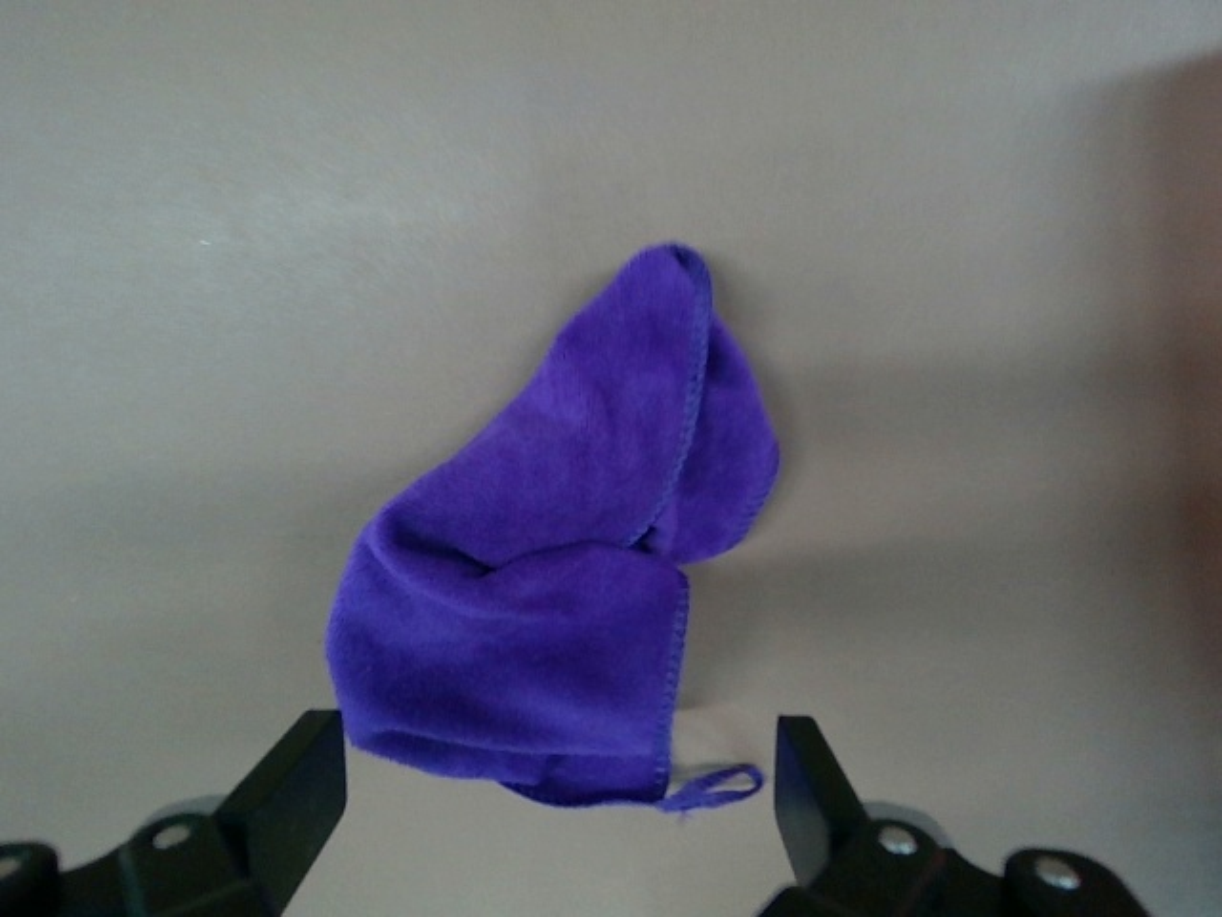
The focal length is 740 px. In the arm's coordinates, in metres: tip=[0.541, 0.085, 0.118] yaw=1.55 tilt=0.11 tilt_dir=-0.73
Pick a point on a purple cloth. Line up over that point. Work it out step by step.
Purple cloth: pixel (506, 629)
Going straight down, the gripper lands at: (598, 595)
Error right in the image: about -0.028 m
Error up in the image: about -0.007 m
Image right, in the arm's axes = (cos(yaw), sin(yaw)) = (cos(1.55), sin(1.55)) = (0.021, 1.000)
Image up, in the arm's axes = (-sin(yaw), cos(yaw)) = (-1.000, 0.021)
Move = error right * image right + error up * image up = -0.028 * (0.021, 1.000) + (-0.007) * (-1.000, 0.021) = (0.006, -0.028) m
Target = tip + move = (0.541, 0.085) + (0.006, -0.028) = (0.547, 0.057) m
Length of the move = sqrt(0.006^2 + (-0.028)^2) = 0.029 m
Lined up before the move (within 0.02 m)? 0.029 >= 0.02, so no
